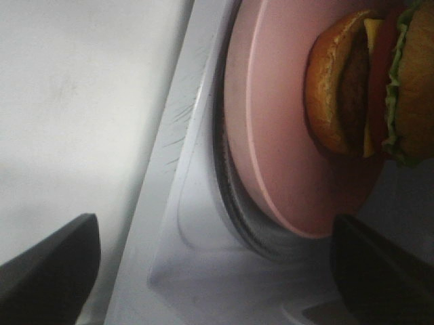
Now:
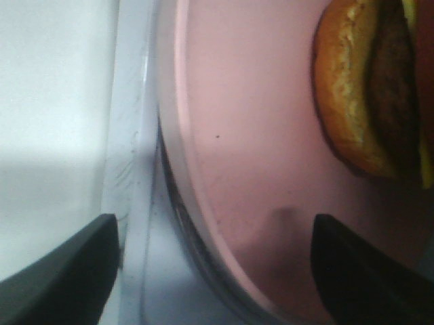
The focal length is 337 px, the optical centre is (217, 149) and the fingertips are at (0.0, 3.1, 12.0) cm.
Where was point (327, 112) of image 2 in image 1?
[311, 100]
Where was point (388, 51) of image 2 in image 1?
[355, 66]
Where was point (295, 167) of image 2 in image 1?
[284, 134]
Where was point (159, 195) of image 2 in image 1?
[201, 132]
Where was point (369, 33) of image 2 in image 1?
[345, 54]
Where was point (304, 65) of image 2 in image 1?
[301, 69]
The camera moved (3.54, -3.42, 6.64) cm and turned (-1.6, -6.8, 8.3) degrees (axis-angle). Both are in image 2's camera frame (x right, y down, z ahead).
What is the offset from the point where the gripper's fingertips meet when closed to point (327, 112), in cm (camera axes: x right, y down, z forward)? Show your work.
In image 1: (311, 100)
Lens distortion: small
Corrected for the turn = (311, 100) rotated by (1.6, 6.8, -8.3) degrees = (347, 72)
Disparity in y = 72 - 112 = -40 px
Pixels from centre = 72 - 149 = -77 px
Depth = (focal length × move down - pixels from centre × move ahead) / disparity = (337 × (-3.42) - (-77) × 6.64) / (-40) = (-1152.54 - (-511.28)) / (-40) = -641.26 / (-40) = 16.0 cm
Right of the camera = (x - centre x) × depth / focal length = (327 - 217) × 16.0 / 337 = 5.2 cm
Down from the camera = (y - centre y) × depth / focal length = (112 - 149) × 16.0 / 337 = -1.8 cm
From the fingertips = (right, down, depth) - fingertips = (5.2, -1.8, 16.0) - (0.0, 3.1, 12.0) = (5.2, -4.9, 4.0) cm
Would closing now pinch that exact spot? no
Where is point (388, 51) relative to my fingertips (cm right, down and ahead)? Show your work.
In image 1: (355, 66)
Lens distortion: small
Corrected for the turn = (355, 66) rotated by (1.6, 6.8, -8.3) degrees = (390, 28)
Disparity in y = 28 - 51 = -23 px
Pixels from centre = 28 - 149 = -121 px
Depth = (focal length × move down - pixels from centre × move ahead) / disparity = (337 × (-3.42) - (-121) × 6.64) / (-23) = (-1152.54 - (-803.44)) / (-23) = -349.1 / (-23) = 15.2 cm
Right of the camera = (x - centre x) × depth / focal length = (388 - 217) × 15.2 / 337 = 7.7 cm
Down from the camera = (y - centre y) × depth / focal length = (51 - 149) × 15.2 / 337 = -4.4 cm
From the fingertips = (right, down, depth) - fingertips = (7.7, -4.4, 15.2) - (0.0, 3.1, 12.0) = (7.7, -7.5, 3.2) cm
Would closing now pinch that exact spot? no
